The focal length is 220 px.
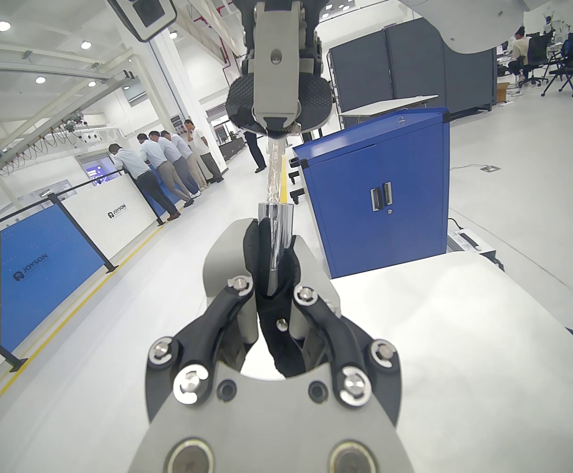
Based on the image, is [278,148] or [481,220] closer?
[278,148]

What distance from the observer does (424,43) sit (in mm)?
2854

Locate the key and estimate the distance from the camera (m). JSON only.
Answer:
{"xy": [273, 175], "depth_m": 0.119}

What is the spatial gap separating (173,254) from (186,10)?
6608mm

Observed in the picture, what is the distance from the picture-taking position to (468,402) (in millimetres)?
254

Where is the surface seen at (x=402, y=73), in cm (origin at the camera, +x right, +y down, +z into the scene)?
(195.0, -253.2, 306.7)

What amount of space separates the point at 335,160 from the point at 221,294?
925mm

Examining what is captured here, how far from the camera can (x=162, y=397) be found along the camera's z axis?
0.059 metres

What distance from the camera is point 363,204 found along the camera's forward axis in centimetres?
99.4

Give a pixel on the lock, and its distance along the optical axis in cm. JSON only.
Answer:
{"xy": [279, 215], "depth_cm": 11.4}

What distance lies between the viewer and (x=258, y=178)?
14.444 feet

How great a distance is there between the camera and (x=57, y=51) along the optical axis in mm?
3644

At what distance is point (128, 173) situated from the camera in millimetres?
3520

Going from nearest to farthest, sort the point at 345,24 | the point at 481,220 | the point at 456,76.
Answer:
the point at 481,220 < the point at 456,76 < the point at 345,24

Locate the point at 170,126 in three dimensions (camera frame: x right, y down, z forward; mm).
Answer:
(-2663, -2927, 5363)

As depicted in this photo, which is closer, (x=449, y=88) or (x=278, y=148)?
(x=278, y=148)

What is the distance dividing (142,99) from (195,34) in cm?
222.7

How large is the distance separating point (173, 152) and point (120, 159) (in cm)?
146.8

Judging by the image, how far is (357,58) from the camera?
3.026 meters
